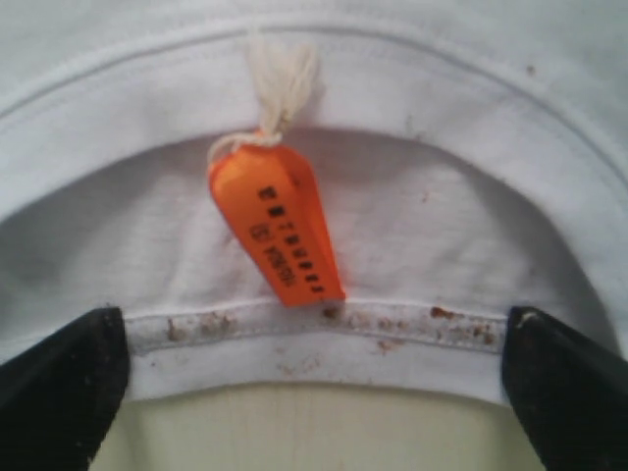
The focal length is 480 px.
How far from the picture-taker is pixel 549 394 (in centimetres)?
10.0

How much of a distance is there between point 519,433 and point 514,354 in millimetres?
39

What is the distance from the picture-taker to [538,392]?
10.4 cm

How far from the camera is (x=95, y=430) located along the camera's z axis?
0.104 meters

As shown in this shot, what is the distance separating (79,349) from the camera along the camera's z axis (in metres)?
0.098

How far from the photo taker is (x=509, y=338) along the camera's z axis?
11.7 cm

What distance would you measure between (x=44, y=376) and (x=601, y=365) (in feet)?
0.326

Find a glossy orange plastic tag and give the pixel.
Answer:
[277,231]

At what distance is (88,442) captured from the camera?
10.2cm

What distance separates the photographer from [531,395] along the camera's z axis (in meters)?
0.107

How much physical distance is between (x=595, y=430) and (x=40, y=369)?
9.8cm

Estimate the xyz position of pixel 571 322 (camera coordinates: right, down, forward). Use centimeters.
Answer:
(6.3, 2.6, 11.9)

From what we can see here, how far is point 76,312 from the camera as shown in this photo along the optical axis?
12.2 cm

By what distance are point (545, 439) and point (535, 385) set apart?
0.011 metres

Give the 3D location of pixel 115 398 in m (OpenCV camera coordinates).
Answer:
(-0.046, 0.043, 0.113)
